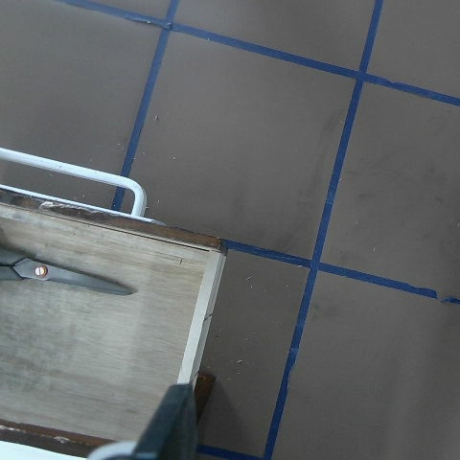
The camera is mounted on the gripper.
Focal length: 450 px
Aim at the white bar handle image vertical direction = Up
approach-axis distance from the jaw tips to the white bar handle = 0.221m
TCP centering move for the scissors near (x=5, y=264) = Left: 0.267m; up: 0.005m
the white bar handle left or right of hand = Left
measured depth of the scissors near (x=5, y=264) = 0.389m
